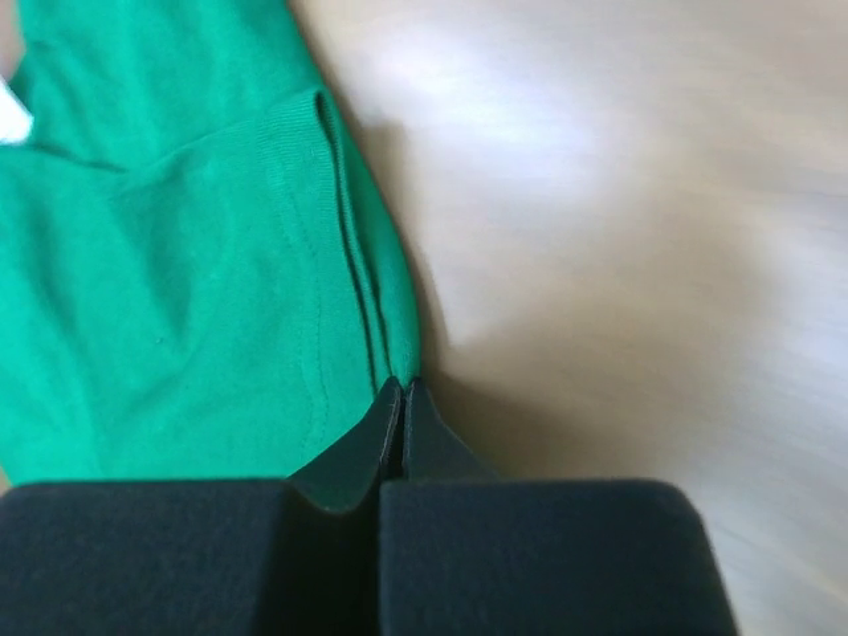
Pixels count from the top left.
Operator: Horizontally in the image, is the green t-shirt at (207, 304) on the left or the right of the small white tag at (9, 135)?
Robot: Right.
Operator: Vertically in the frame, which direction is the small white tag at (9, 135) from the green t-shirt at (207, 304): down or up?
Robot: Up.
